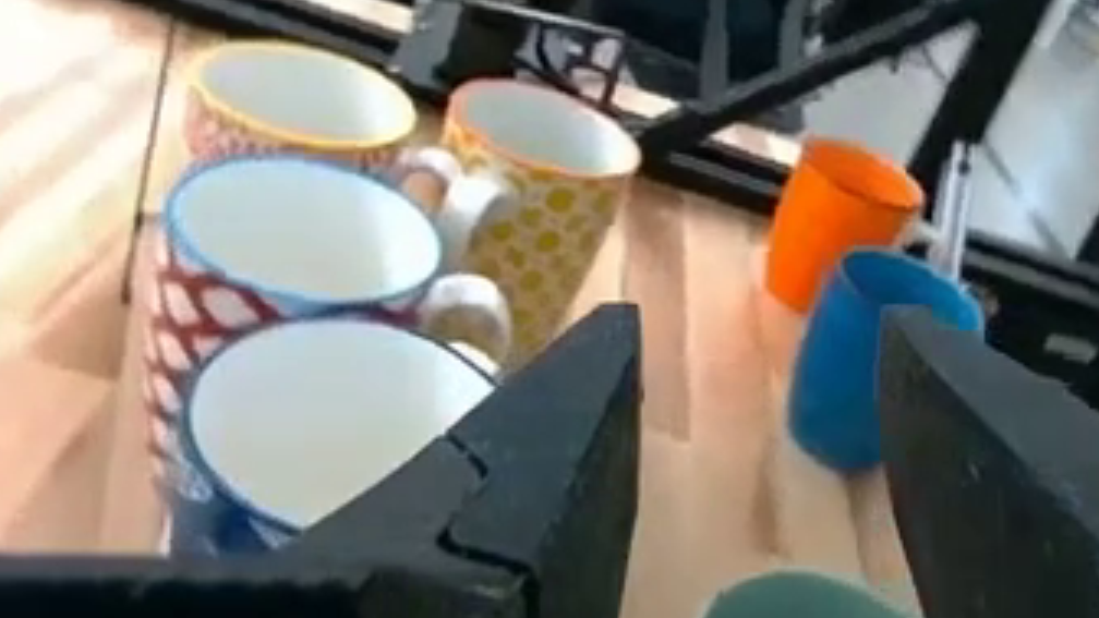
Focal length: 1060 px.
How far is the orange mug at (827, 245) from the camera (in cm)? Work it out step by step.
Real size ≈ 11.7 cm
Edges: (797, 307), (873, 155)
Size in the image = √((873 - 797)² + (307 - 155)²) = 170 px
Depth = focal length × real size / size in the image = 1060 × 11.7 / 170 = 73.0 cm
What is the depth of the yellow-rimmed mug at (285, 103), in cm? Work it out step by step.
Real size ≈ 8.6 cm
Edges: (188, 98), (417, 111)
Size in the image = √((417 - 188)² + (111 - 98)²) = 229 px
Depth = focal length × real size / size in the image = 1060 × 8.6 / 229 = 39.8 cm
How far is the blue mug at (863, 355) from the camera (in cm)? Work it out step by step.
Real size ≈ 12.2 cm
Edges: (798, 440), (930, 270)
Size in the image = √((930 - 798)² + (440 - 270)²) = 215 px
Depth = focal length × real size / size in the image = 1060 × 12.2 / 215 = 60.1 cm
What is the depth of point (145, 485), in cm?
35.6
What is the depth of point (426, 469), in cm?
7.0
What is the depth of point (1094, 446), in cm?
7.4
